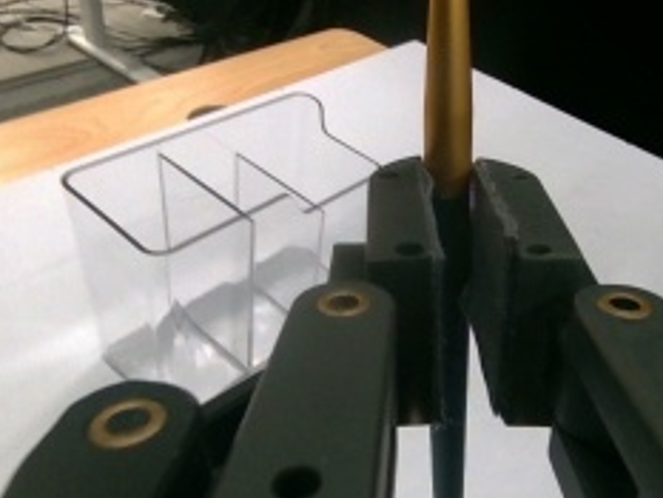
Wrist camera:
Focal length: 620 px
(1) Is the spot at pixel (21, 135) less than 1000 mm from the camera?
A) No
B) Yes
Solution: B)
(2) In this picture, how far from the camera is the spot at pixel (291, 285)?
A) 291 mm
B) 206 mm
C) 581 mm
D) 411 mm
Solution: A)
(3) Is the spot at pixel (38, 197) more in the foreground than the spot at pixel (340, 308)?
A) No
B) Yes
Solution: A)
(4) I want to know how far the spot at pixel (126, 15) is from the camera.
A) 2210 mm
B) 1123 mm
C) 1575 mm
Solution: A)
(5) What's the straight distance from the spot at pixel (126, 15) over to the spot at pixel (340, 308)?
A) 280 mm
B) 2372 mm
C) 1163 mm
D) 571 mm
Solution: B)
(6) Distance from camera to the spot at pixel (146, 75) minus distance to the spot at pixel (317, 334): what is it?
A) 1770 mm
B) 541 mm
C) 979 mm
Solution: A)
